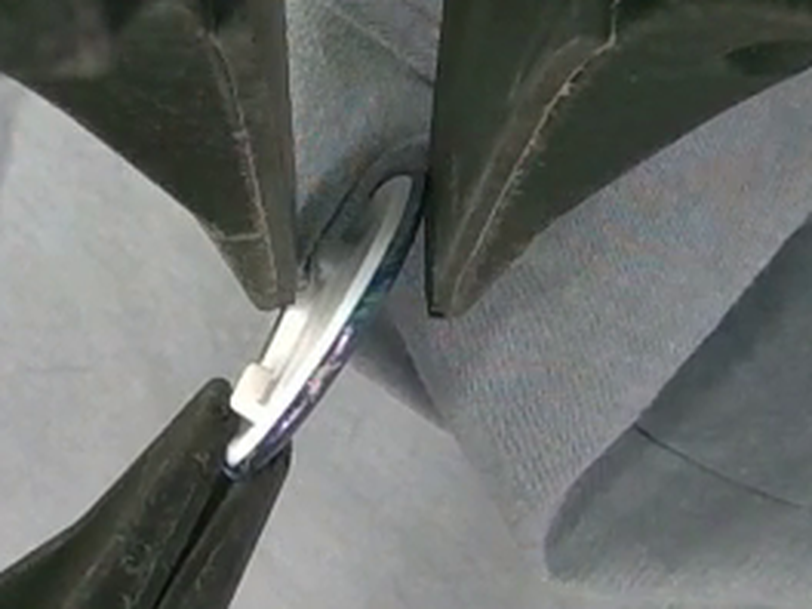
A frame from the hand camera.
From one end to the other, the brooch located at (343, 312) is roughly 4.1cm.
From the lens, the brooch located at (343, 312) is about 13.5cm away.
